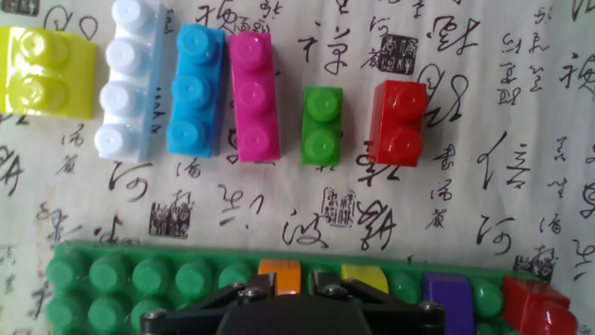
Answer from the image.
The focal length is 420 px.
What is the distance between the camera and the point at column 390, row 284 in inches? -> 12.8 inches
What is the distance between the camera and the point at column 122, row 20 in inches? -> 12.1 inches
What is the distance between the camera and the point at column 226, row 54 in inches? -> 12.7 inches
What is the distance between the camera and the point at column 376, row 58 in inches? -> 13.7 inches
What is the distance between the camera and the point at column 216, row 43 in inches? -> 11.9 inches
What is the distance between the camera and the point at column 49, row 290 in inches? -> 13.8 inches
